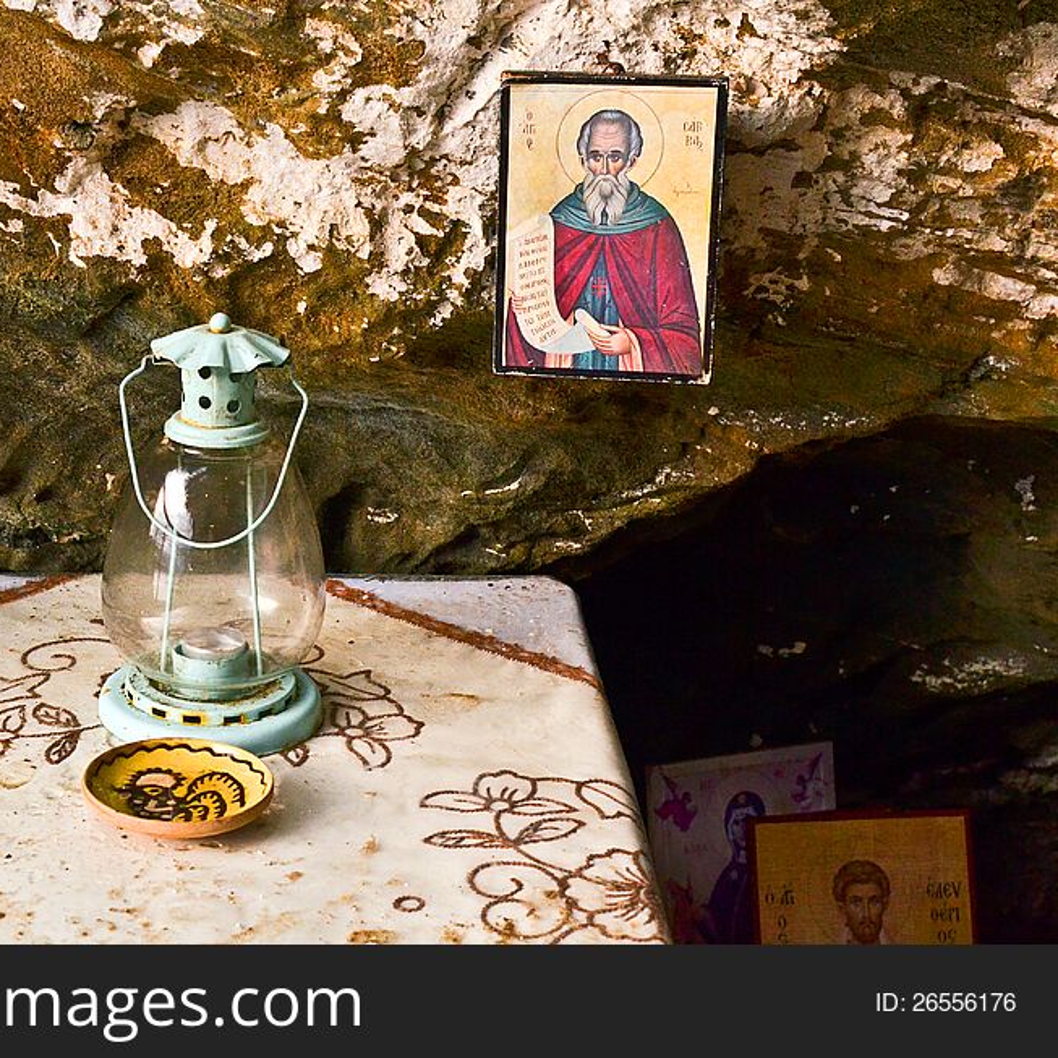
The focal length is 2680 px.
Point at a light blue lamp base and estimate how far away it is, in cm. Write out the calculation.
Pixel: (230, 734)
Opposite edges: (98, 713), (319, 723)
Size in pixels = sqrt((319 - 98)**2 + (723 - 713)**2) = 221 px
Physical size ~ 12.9 cm
Depth = focal length * physical size / size in pixels = 2680 * 12.9 / 221 = 156.4 cm
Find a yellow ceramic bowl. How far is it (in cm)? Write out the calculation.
Pixel: (179, 786)
Opposite edges: (83, 784), (274, 789)
Size in pixels = sqrt((274 - 83)**2 + (789 - 784)**2) = 191 px
Physical size ~ 10.7 cm
Depth = focal length * physical size / size in pixels = 2680 * 10.7 / 191 = 150.1 cm
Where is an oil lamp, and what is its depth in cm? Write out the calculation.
Pixel: (213, 559)
Opposite edges: (213, 738), (219, 313)
Size in pixels = sqrt((219 - 213)**2 + (738 - 313)**2) = 425 px
Physical size ~ 25.0 cm
Depth = focal length * physical size / size in pixels = 2680 * 25.0 / 425 = 157.6 cm
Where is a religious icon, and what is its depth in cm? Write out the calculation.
Pixel: (608, 226)
Opposite edges: (601, 375), (614, 80)
Size in pixels = sqrt((614 - 601)**2 + (375 - 80)**2) = 295 px
Physical size ~ 17.9 cm
Depth = focal length * physical size / size in pixels = 2680 * 17.9 / 295 = 162.6 cm
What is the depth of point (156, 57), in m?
1.598
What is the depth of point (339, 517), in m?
1.840
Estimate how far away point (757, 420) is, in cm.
176.4
